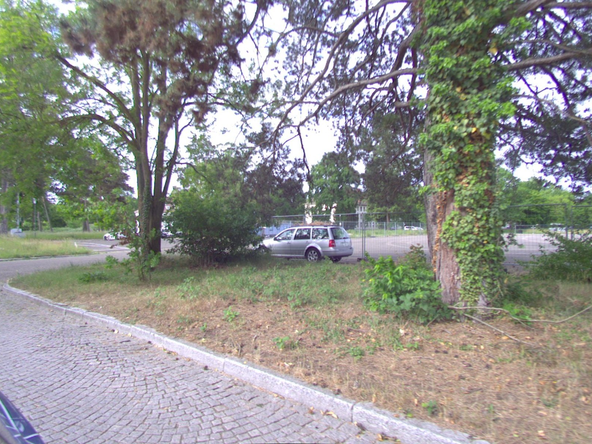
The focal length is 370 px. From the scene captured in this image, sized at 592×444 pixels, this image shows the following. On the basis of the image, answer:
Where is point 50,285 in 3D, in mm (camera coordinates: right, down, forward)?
(-5750, 1436, 8607)

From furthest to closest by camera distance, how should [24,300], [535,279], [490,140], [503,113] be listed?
[24,300]
[535,279]
[490,140]
[503,113]

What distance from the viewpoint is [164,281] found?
926 centimetres

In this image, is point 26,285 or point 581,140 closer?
point 26,285

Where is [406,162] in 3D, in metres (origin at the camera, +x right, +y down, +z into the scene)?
(4.26, -2.23, 14.21)

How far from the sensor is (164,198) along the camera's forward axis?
10.6 m

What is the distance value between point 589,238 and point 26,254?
952 inches

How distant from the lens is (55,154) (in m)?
10.2

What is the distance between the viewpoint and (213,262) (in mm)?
12028

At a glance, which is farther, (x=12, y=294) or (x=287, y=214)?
(x=287, y=214)

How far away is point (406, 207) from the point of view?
14138 mm

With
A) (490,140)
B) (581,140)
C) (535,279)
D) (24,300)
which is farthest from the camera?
(581,140)

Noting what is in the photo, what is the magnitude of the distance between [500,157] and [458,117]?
2.13 ft

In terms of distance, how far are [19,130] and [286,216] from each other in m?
7.48

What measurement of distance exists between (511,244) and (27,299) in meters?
9.46

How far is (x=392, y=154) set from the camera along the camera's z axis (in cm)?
1349

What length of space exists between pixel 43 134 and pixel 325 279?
7877 mm

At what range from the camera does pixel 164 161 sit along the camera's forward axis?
12.4m

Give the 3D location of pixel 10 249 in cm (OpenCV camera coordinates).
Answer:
(-1608, 153, 2063)

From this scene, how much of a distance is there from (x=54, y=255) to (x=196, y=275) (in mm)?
14152

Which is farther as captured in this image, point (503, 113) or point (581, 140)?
point (581, 140)

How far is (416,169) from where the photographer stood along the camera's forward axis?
13.0m

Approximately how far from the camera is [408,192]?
13866 millimetres
